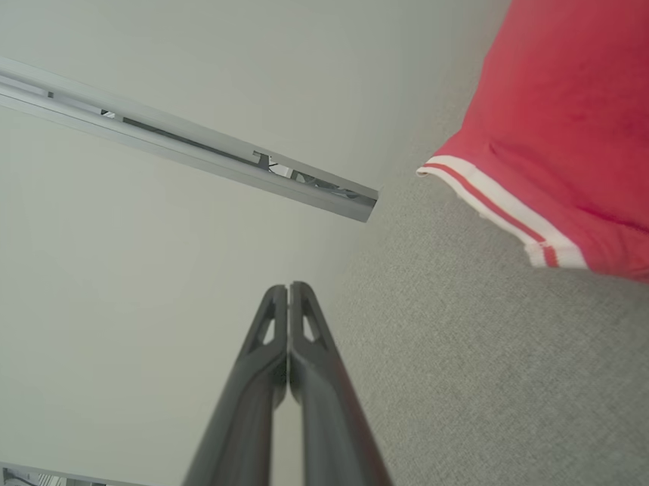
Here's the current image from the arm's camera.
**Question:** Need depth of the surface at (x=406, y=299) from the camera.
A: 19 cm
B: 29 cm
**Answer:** B: 29 cm

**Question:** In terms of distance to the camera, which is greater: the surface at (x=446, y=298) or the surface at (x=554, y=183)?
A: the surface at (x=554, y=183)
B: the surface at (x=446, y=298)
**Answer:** B: the surface at (x=446, y=298)

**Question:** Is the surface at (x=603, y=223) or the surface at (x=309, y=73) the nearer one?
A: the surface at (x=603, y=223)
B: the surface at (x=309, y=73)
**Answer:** A: the surface at (x=603, y=223)

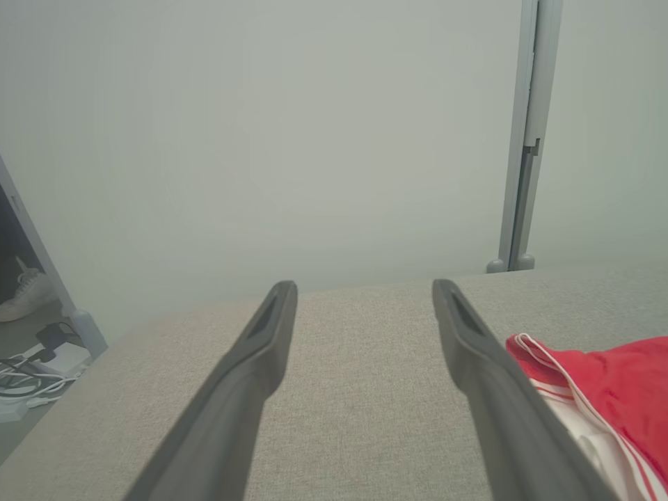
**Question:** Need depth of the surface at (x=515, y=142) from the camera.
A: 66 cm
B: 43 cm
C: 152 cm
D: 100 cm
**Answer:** A: 66 cm

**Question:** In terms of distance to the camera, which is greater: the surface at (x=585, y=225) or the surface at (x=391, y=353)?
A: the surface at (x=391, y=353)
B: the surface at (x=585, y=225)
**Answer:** B: the surface at (x=585, y=225)

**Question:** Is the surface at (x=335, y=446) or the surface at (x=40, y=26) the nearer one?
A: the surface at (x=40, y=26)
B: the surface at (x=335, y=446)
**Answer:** B: the surface at (x=335, y=446)

